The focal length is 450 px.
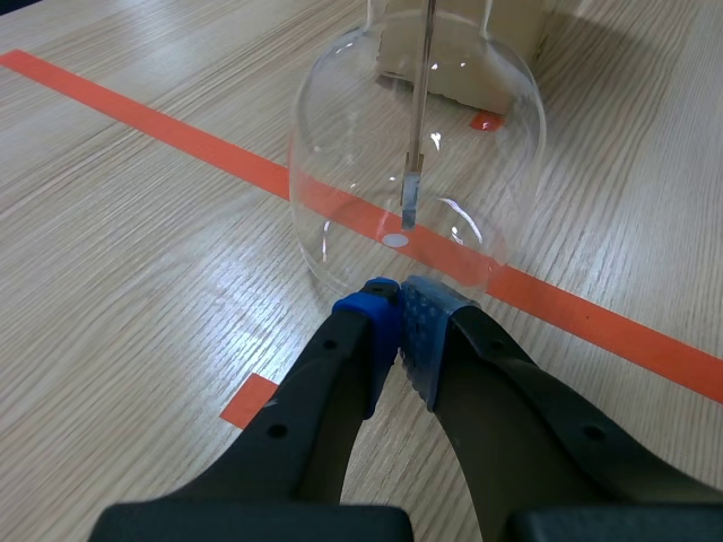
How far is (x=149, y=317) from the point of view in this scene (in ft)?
0.587

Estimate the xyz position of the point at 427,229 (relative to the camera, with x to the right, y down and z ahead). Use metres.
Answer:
(0.030, -0.024, 0.211)

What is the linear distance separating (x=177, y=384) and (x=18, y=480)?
55mm

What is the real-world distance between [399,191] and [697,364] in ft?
0.479

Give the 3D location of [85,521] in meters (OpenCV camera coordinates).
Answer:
(-0.087, 0.075, 0.136)

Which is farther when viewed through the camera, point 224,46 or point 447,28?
point 224,46

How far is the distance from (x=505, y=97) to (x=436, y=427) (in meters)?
0.204

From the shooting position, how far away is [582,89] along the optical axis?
290 millimetres

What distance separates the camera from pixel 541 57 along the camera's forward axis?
31.4cm

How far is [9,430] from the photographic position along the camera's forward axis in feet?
0.496

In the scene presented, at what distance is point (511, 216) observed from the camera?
0.715 feet

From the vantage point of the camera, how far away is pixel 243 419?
0.156 m

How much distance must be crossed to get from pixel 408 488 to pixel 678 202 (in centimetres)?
20.0

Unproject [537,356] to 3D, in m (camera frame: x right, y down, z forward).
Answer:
(0.067, 0.030, 0.172)

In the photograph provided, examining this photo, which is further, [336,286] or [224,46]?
[224,46]

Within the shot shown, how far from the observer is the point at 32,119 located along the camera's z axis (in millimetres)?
258

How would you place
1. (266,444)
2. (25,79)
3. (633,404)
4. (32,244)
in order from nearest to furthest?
1. (266,444)
2. (633,404)
3. (32,244)
4. (25,79)

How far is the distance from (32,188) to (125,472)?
16.3 cm

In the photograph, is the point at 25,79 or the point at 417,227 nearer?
the point at 417,227

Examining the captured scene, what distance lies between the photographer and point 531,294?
19.0cm

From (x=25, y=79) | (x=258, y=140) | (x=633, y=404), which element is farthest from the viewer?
(x=25, y=79)

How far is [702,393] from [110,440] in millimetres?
213

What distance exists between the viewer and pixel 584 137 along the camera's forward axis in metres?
0.258
